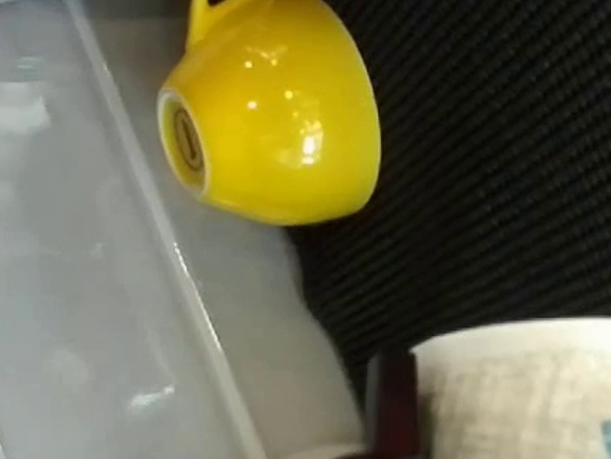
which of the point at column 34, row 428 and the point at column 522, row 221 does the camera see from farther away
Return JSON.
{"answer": "point at column 34, row 428"}

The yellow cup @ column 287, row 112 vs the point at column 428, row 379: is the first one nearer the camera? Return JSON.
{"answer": false}

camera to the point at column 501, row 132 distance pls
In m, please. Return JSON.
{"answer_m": 0.333}

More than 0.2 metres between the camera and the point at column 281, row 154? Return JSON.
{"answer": true}

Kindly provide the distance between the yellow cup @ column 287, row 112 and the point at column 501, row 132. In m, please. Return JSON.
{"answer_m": 0.092}

